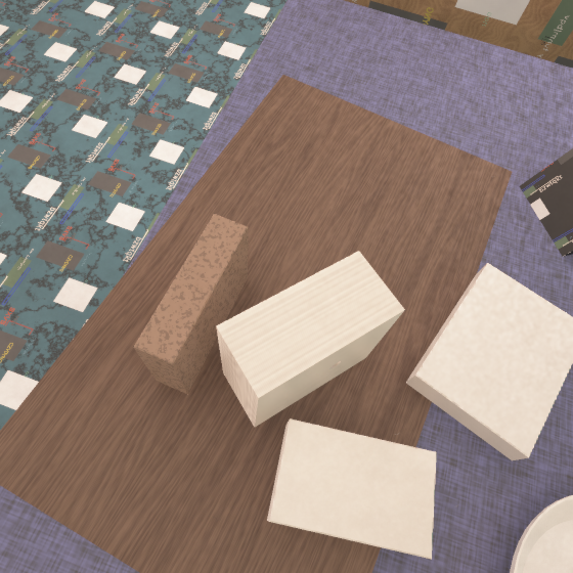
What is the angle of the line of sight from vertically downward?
Approximately 27°
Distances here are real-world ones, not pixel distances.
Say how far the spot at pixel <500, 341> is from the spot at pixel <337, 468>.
Approximately 0.16 metres
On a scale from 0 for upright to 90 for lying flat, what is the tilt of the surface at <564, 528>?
Approximately 89°
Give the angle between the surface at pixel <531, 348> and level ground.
Approximately 0°
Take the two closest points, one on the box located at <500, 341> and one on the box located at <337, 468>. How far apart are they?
Approximately 0.04 metres
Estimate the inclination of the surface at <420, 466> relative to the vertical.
Approximately 90°
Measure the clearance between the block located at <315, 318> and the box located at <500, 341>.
Approximately 0.03 metres
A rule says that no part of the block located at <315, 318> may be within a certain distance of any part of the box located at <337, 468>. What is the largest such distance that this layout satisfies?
Approximately 0.01 metres
